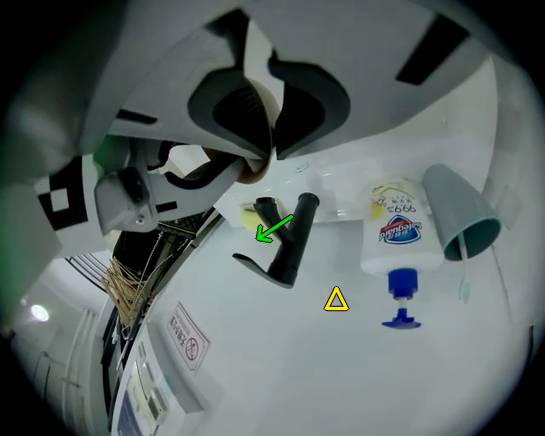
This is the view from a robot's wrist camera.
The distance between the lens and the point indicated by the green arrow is 39.5 centimetres.
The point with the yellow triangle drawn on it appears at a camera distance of 19.7 centimetres.
